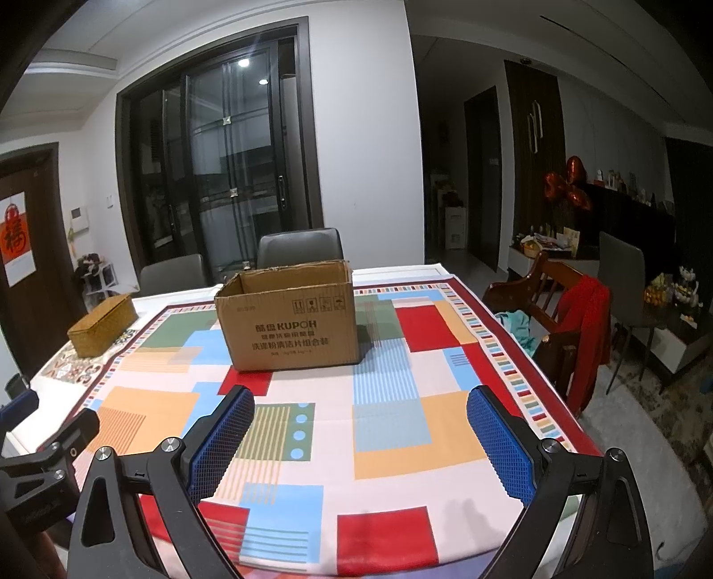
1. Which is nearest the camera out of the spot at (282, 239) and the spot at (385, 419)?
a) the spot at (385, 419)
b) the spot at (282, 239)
a) the spot at (385, 419)
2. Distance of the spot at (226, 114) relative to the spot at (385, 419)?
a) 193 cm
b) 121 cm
a) 193 cm
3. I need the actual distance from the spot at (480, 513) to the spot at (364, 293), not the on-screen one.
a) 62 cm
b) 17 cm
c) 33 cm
a) 62 cm
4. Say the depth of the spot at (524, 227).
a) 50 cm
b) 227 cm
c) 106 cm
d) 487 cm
b) 227 cm
